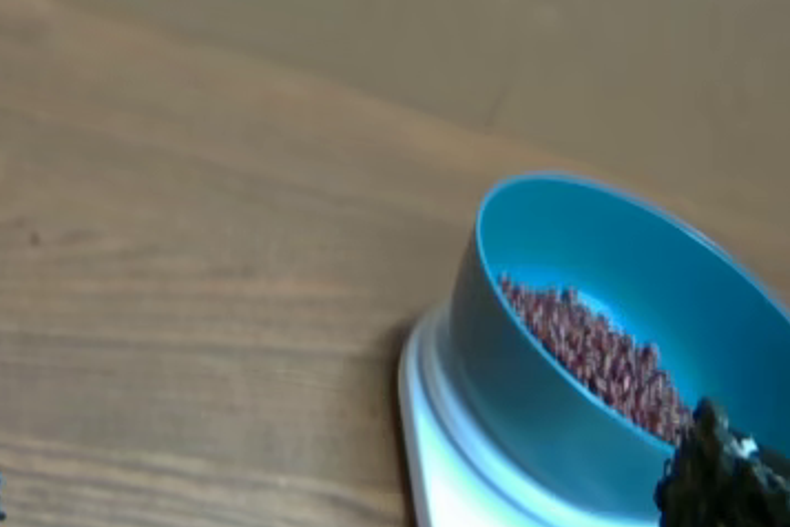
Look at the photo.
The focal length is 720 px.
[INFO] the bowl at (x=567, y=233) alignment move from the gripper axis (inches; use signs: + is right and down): 4.5, 4.2
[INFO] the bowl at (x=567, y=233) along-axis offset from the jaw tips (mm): 260
